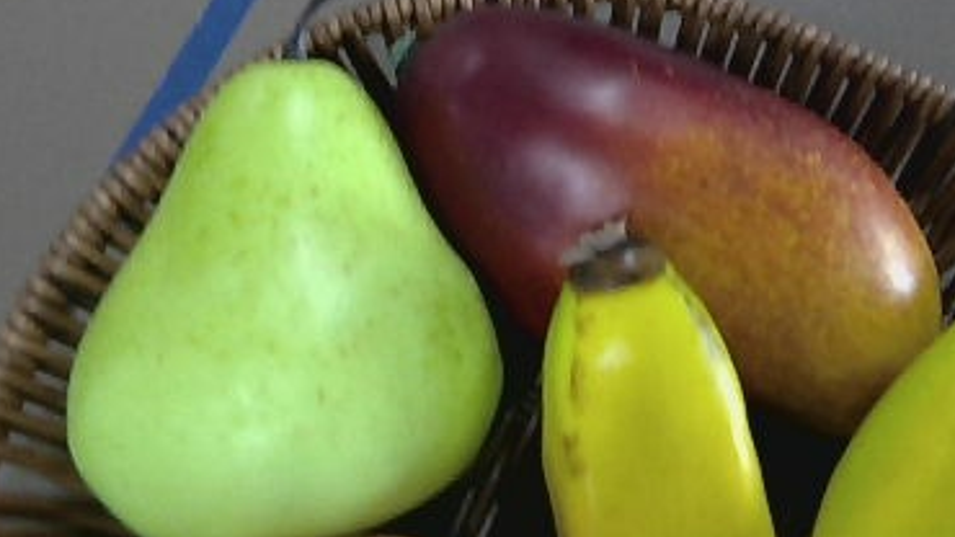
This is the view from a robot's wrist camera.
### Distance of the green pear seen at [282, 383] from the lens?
Maybe 18.6 cm.

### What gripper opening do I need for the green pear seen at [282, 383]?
About 6.9 cm across.

